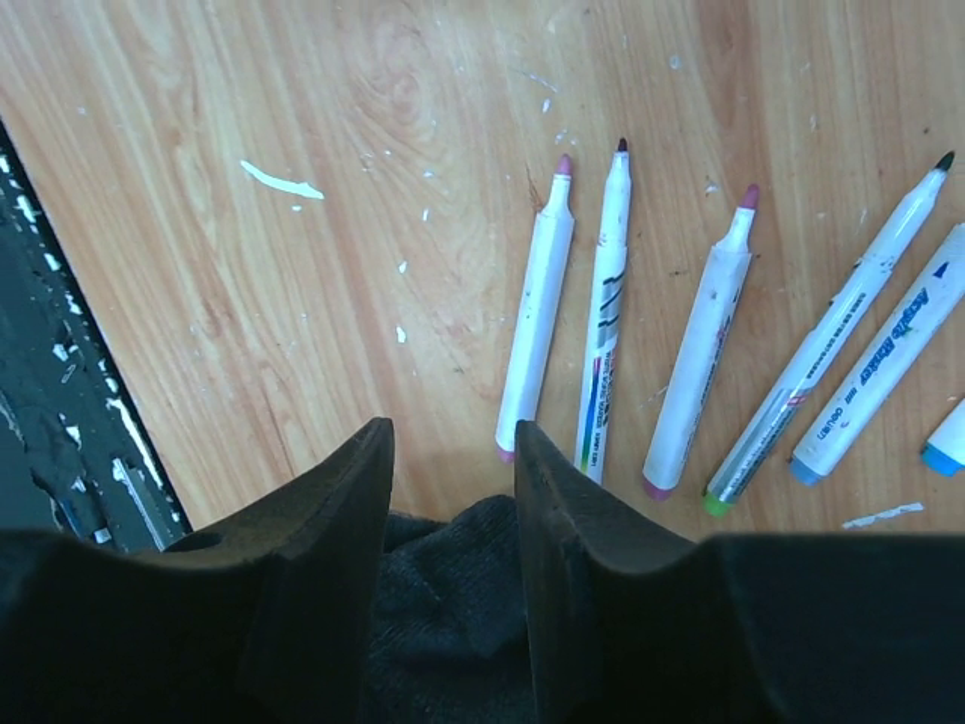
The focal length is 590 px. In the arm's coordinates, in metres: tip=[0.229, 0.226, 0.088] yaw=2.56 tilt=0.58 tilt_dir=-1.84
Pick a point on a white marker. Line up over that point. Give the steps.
White marker: pixel (937, 290)
Going straight down, the gripper lands at: (500, 348)
Offset right in the image ≈ 0.133 m
Offset up in the image ≈ 0.030 m
Image right, in the arm's axes = (cos(yaw), sin(yaw)) = (cos(2.56), sin(2.56)) = (-0.836, 0.549)
Image up, in the arm's axes = (-sin(yaw), cos(yaw)) = (-0.549, -0.836)
Move = offset right × image right + offset up × image up = 0.133 × (-0.836, 0.549) + 0.030 × (-0.549, -0.836) = (-0.128, 0.048) m
New position = tip + move = (0.229, 0.226) + (-0.128, 0.048) = (0.101, 0.274) m
Length of the move = √((-0.128)² + 0.048²) = 0.137 m
Already lined up (within 0.02 m)? 0.137 ≥ 0.02, so no
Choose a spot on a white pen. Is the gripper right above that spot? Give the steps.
White pen: pixel (614, 217)
Going straight down, the gripper lands at: (500, 348)
Offset right in the image ≈ 0.038 m
Offset up in the image ≈ 0.049 m
Image right, in the arm's axes = (cos(yaw), sin(yaw)) = (cos(2.56), sin(2.56)) = (-0.836, 0.549)
Image up, in the arm's axes = (-sin(yaw), cos(yaw)) = (-0.549, -0.836)
Move = offset right × image right + offset up × image up = 0.038 × (-0.836, 0.549) + 0.049 × (-0.549, -0.836) = (-0.059, -0.020) m
New position = tip + move = (0.229, 0.226) + (-0.059, -0.020) = (0.170, 0.206) m
Length of the move = √((-0.059)² + (-0.020)²) = 0.062 m
Lined up (within 0.02 m)? 0.062 ≥ 0.02, so no
